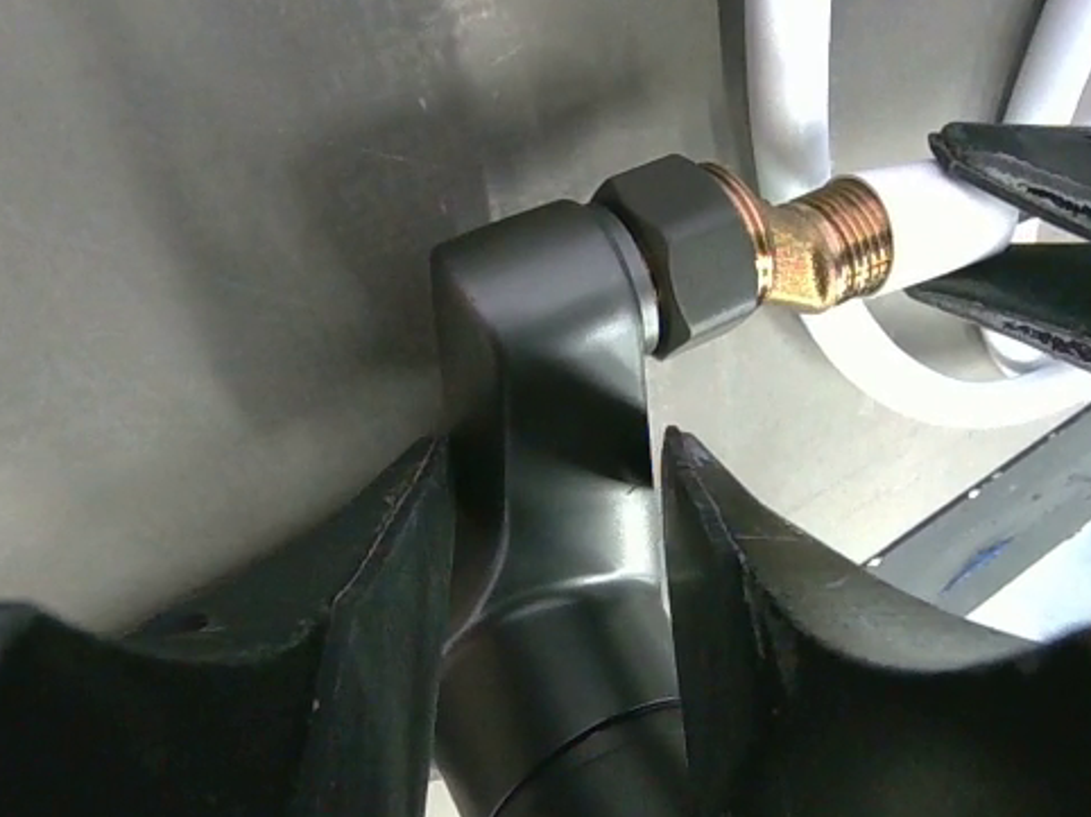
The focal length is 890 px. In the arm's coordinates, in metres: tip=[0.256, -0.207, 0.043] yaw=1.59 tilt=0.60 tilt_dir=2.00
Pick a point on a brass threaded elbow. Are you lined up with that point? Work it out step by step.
Brass threaded elbow: pixel (825, 241)
Going straight down, the gripper lands at: (558, 456)
Gap right in the image ≈ 0.046 m
Gap up in the image ≈ 0.031 m
Image right, in the arm's axes = (cos(yaw), sin(yaw)) = (cos(1.59), sin(1.59)) = (-0.019, 1.000)
Image up, in the arm's axes = (-sin(yaw), cos(yaw)) = (-1.000, -0.019)
Move = gap right × image right + gap up × image up = 0.046 × (-0.019, 1.000) + 0.031 × (-1.000, -0.019) = (-0.032, 0.045) m
Target = tip + move = (0.256, -0.207) + (-0.032, 0.045) = (0.224, -0.162) m
Distance to move = √((-0.032)² + 0.045²) = 0.055 m
Lined up (within 0.02 m)? 0.055 ≥ 0.02, so no
